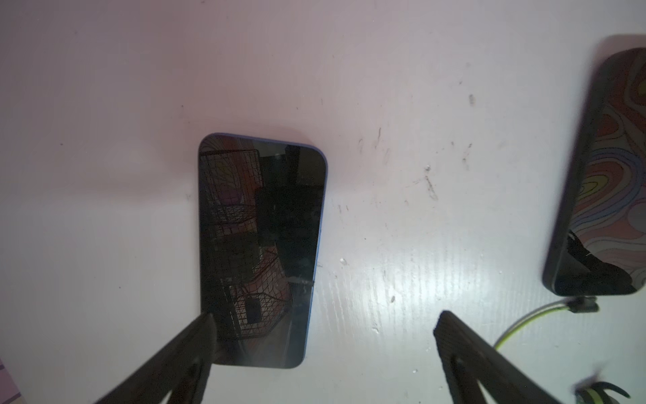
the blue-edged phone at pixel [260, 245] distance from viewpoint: 13.6 centimetres
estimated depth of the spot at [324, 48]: 12.3 centimetres
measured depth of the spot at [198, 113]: 12.6 centimetres
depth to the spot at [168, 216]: 13.7 centimetres
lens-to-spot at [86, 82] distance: 12.0 centimetres
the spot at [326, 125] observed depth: 13.2 centimetres
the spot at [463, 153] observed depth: 14.0 centimetres
